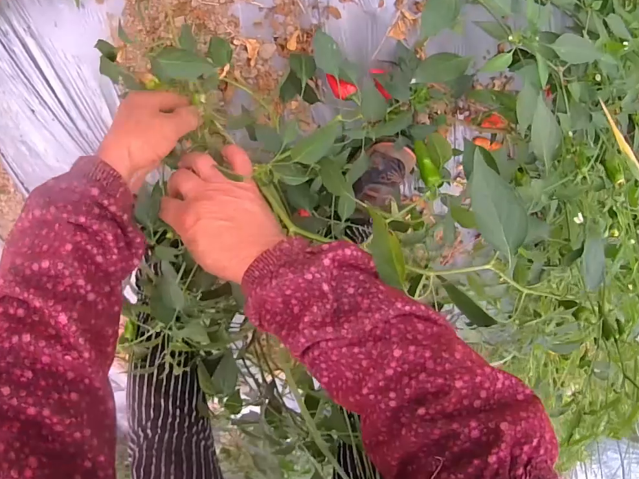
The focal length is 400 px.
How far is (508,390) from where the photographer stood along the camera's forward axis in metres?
0.227

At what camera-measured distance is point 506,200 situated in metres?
0.265

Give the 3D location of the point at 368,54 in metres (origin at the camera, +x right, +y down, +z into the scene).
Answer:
(0.068, -0.232, 0.469)

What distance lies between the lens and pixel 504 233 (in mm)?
271

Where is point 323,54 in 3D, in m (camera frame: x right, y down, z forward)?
(0.008, -0.186, 0.373)

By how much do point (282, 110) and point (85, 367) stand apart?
430mm

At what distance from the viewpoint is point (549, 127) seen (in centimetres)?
26.8

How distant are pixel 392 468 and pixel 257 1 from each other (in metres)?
0.502

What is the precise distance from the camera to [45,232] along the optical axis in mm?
224

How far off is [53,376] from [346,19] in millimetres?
480

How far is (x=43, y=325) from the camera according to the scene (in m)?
0.195

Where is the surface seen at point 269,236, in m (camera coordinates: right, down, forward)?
(-0.043, -0.003, 0.339)

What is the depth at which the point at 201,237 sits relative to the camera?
32.4cm

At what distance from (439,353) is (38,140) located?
1.912 feet

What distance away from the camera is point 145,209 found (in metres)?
0.328

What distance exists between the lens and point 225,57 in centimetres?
40.8
